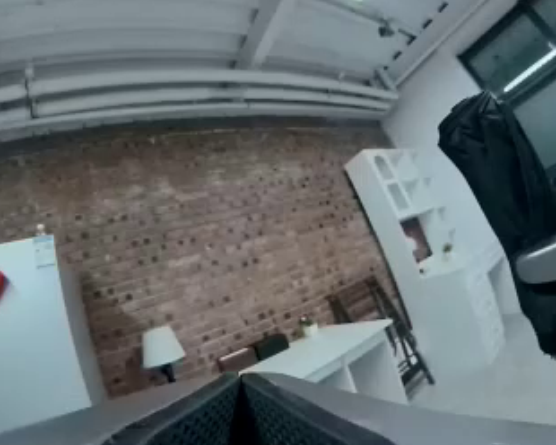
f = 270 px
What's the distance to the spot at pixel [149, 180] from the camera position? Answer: 1.584 metres
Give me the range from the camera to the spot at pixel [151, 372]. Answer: 1.192 metres
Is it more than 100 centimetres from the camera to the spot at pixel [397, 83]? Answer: yep
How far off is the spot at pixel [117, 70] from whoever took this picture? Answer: 1.568 metres
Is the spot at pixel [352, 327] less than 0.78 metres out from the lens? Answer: nope
